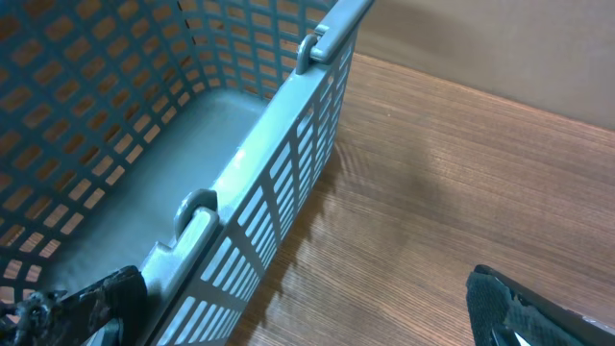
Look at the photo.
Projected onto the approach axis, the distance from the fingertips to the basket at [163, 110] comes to 364 mm.
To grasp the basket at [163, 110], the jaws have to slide left.
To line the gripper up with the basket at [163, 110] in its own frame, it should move 207 mm left and 41 mm down.
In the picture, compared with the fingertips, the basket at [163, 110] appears higher.
